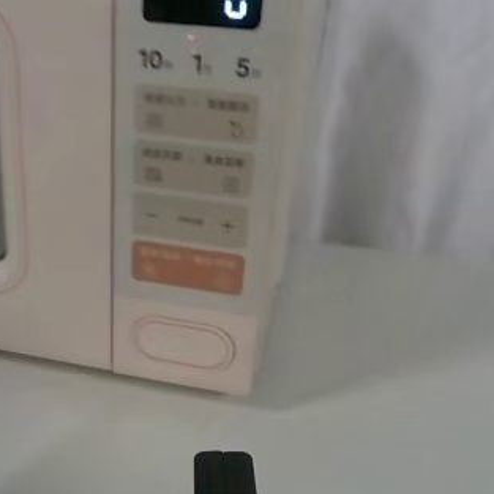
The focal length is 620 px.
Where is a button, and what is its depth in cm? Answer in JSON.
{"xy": [183, 341], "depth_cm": 34.0}
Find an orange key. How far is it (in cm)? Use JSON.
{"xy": [187, 265], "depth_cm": 31.9}
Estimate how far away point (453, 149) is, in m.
0.603
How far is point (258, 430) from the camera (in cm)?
34.4
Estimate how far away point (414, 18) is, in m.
0.565
